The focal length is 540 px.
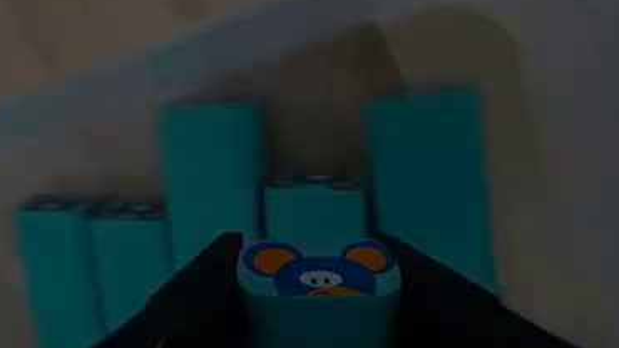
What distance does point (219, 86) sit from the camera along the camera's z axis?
147 millimetres

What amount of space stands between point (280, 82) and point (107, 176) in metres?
0.06

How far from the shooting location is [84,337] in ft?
0.50

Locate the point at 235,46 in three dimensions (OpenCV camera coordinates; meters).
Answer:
(-0.020, -0.034, 0.143)

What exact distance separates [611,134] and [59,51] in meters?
0.15

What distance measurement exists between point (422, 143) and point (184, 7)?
0.237ft

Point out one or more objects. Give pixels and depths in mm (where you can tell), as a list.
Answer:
- clear bin [588, 40]
- cyan block [318, 315]: 81 mm

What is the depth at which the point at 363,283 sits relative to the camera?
0.274ft

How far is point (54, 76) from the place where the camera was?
0.16 m

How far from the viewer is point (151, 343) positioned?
60 millimetres

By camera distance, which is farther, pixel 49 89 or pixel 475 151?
pixel 49 89

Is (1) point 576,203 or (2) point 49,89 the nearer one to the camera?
(1) point 576,203

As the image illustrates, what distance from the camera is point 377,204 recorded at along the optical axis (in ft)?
0.43

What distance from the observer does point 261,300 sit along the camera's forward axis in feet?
0.26

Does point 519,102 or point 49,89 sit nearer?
point 519,102

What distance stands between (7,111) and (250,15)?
8.6cm

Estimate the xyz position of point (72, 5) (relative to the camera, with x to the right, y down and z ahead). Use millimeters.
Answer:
(-68, -49, 149)

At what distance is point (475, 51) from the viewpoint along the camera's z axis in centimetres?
13.2
